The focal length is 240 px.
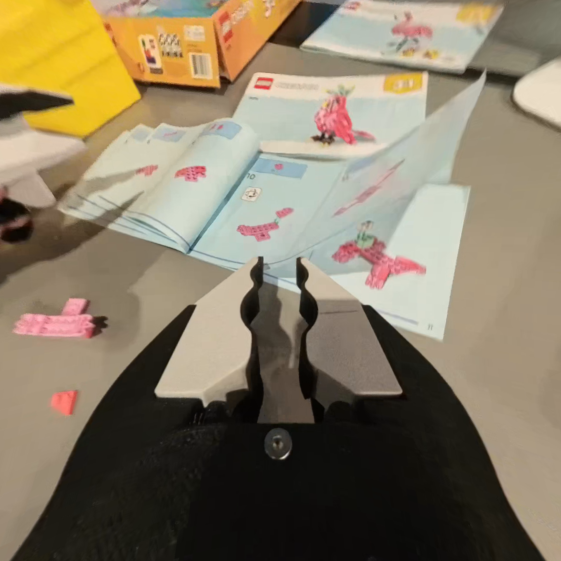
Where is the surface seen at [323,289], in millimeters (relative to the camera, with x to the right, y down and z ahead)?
(19, 4, 105)

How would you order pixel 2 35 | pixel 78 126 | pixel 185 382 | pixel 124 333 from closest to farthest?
pixel 185 382
pixel 124 333
pixel 2 35
pixel 78 126

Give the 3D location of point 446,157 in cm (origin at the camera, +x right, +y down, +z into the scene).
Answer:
(14.0, -10.3, 19.8)

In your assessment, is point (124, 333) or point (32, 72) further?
point (32, 72)

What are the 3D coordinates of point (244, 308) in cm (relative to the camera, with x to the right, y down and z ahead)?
(-1.4, 1.2, 9.6)

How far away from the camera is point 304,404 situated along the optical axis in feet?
0.468

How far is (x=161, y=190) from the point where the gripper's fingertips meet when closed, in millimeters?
127

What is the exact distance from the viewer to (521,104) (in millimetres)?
203

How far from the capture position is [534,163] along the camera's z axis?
0.182m

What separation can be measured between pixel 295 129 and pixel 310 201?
0.097m

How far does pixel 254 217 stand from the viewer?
0.207 m

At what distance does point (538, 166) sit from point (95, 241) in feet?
1.271

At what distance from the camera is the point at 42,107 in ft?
0.568

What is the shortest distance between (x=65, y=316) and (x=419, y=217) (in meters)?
0.292

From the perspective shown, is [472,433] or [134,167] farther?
[134,167]

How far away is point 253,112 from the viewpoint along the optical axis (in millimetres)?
263

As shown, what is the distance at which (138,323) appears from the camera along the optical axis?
0.611ft

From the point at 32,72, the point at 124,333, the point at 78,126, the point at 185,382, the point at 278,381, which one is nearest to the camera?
the point at 185,382

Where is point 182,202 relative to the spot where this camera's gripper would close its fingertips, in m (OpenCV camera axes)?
(-0.079, -0.050, 0.039)

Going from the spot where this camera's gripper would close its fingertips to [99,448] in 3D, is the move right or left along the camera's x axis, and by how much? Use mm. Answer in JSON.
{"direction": "left", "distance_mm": 40}

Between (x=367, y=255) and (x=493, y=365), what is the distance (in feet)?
0.315

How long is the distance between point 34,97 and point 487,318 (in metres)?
0.339

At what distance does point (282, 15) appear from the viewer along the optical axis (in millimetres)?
339

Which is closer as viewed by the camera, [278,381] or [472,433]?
[472,433]

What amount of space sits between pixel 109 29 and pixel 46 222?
0.267 meters

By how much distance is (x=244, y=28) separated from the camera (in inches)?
11.39

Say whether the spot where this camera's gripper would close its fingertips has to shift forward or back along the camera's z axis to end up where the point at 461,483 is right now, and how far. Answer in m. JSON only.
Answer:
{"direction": "back", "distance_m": 0.106}
